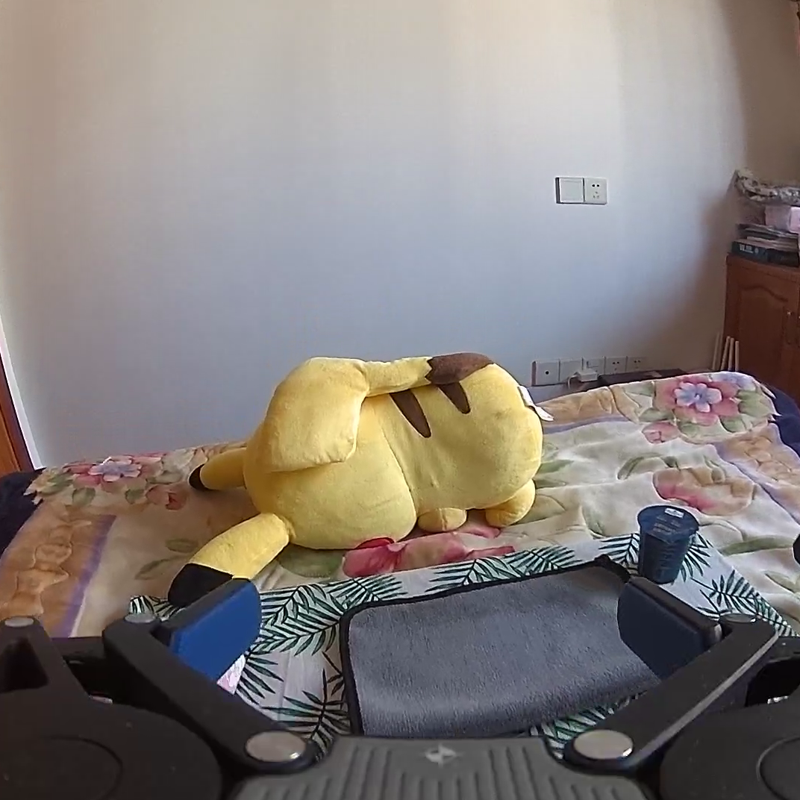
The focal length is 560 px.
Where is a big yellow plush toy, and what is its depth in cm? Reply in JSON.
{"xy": [361, 451], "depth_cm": 64.7}
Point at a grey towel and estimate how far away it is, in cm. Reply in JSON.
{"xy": [481, 660], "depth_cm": 46.8}
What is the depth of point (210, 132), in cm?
127.2
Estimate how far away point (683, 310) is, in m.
1.757
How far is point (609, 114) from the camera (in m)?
1.438
